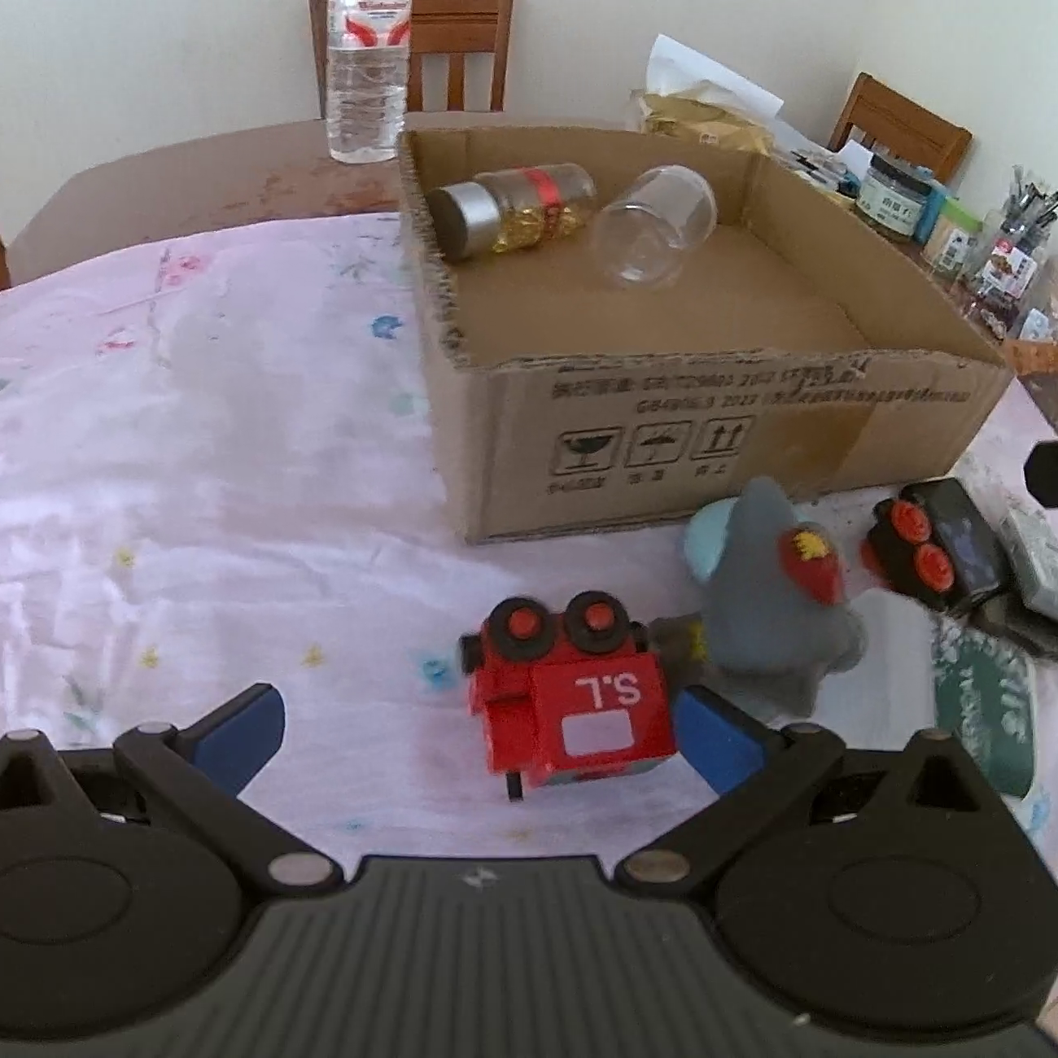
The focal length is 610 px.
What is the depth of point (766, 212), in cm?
33.5
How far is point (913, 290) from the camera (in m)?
0.23
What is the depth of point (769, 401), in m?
0.17
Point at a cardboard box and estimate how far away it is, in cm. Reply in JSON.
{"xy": [832, 336], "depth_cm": 27.4}
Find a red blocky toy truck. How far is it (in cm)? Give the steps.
Pixel: (565, 692)
Opposite edges: (548, 611), (587, 779)
Apparent size = √((587 - 548)² + (779 - 611)²) = 172 px
Physical size ≈ 4.5 cm
Distance = focal length · physical size / apparent size = 610 · 4.5 / 172 = 16.0 cm
